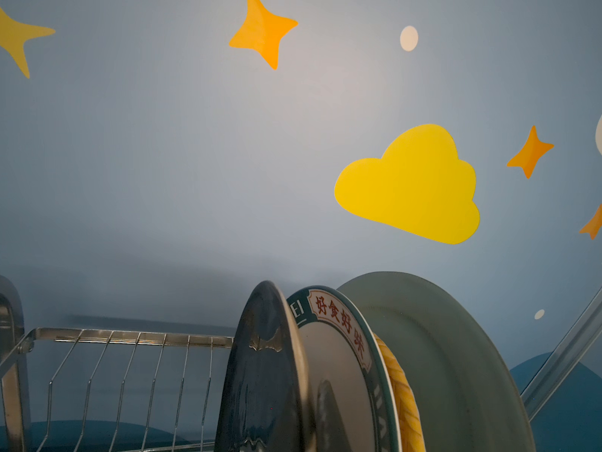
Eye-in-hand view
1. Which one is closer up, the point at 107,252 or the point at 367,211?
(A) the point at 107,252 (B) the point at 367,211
A
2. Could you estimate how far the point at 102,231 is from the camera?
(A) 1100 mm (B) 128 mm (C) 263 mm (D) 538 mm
C
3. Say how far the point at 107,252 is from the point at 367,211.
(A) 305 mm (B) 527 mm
A
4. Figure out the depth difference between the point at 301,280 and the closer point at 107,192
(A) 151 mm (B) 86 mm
B
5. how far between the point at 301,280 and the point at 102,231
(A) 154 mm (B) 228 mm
B
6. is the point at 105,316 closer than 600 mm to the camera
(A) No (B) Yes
B
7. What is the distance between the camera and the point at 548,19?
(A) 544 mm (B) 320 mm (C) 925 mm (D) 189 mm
B
